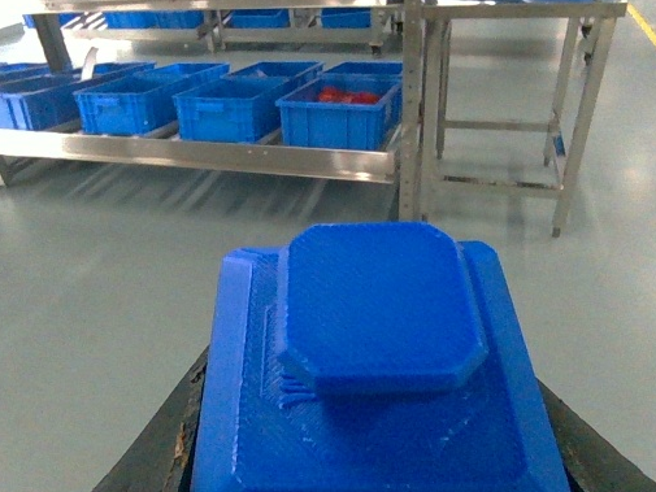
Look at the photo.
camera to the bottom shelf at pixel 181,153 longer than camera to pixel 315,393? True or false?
true
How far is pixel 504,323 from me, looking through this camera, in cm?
Approximately 7.7 centimeters.
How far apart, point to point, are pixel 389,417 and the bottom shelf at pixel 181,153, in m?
Somewhere around 1.945 meters.
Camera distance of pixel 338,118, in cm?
It's roughly 170.2 centimeters from the lens.
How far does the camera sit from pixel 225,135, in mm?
The camera is 1887 millimeters from pixel 225,135.
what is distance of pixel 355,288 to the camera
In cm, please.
Estimated at 6.9 centimeters.
